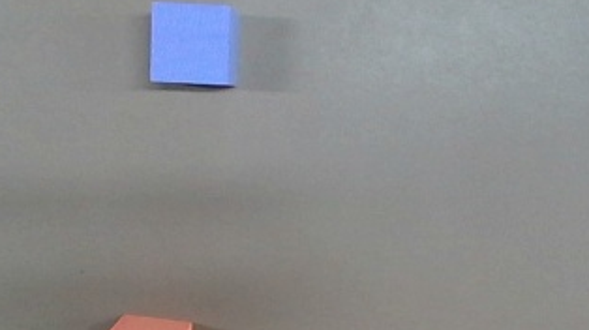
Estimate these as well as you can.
Nudging the blue block near (194,38) so it sits further from the image's vertical centre line means moving it which way, right or left?
Left
Pushing the blue block near (194,38) from its right side in the image, would it travel toward the edge or the middle of the photo?
The edge
